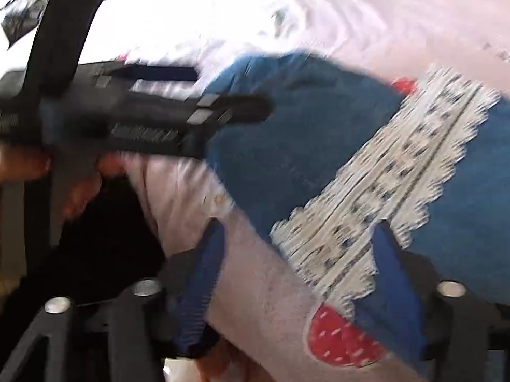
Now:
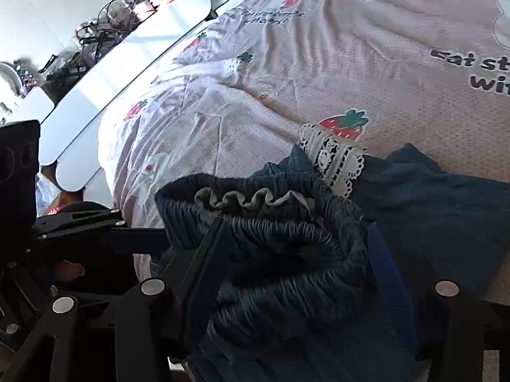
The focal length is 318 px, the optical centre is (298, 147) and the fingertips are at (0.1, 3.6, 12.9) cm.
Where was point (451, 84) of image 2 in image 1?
[506, 71]
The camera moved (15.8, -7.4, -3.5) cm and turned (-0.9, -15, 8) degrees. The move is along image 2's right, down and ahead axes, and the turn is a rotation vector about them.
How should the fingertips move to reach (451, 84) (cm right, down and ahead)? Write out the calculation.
Match in image 1: (506, 71)
Lens distortion: too large to triangulate
Depth ≈ 27.1 cm
Right of the camera ≈ 14.4 cm
Down from the camera ≈ -5.9 cm
Offset = (right, down, depth) − fingertips = (14.4, -5.9, 27.1) − (0.1, 3.6, 12.9) = (14.3, -9.5, 14.2) cm
Is that point where the fingertips would close? no
